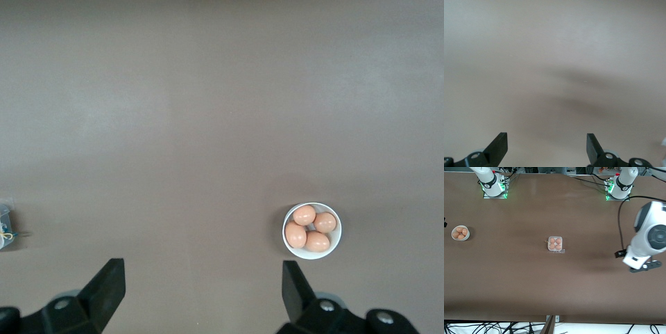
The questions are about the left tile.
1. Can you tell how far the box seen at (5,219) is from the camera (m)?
0.582 m
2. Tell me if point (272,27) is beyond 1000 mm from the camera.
no
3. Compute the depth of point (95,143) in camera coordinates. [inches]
22.4 in
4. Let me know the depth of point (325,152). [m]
0.560 m
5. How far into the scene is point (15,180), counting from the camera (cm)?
58.5 cm
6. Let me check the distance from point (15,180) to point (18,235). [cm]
12.6 cm
